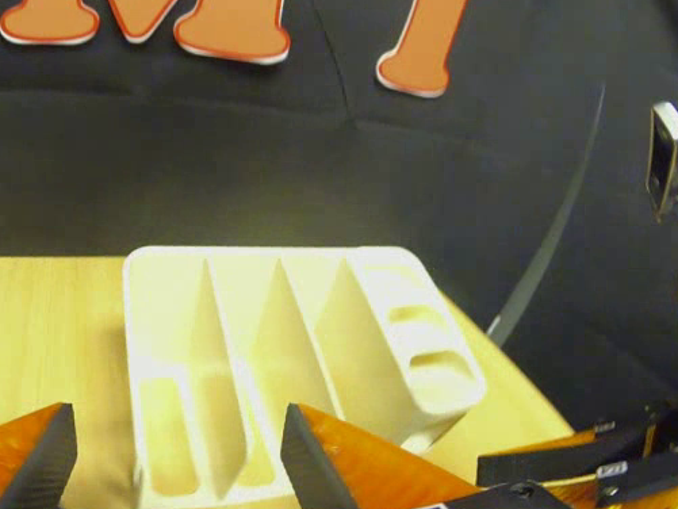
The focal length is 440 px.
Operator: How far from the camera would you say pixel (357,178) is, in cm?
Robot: About 73.9 cm
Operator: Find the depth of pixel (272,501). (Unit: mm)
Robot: About 377 mm
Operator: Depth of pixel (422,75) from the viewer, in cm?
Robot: About 63.5 cm
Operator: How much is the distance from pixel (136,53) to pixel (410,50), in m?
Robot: About 0.402 m
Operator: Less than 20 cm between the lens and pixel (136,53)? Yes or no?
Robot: No
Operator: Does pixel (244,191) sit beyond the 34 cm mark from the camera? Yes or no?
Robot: Yes
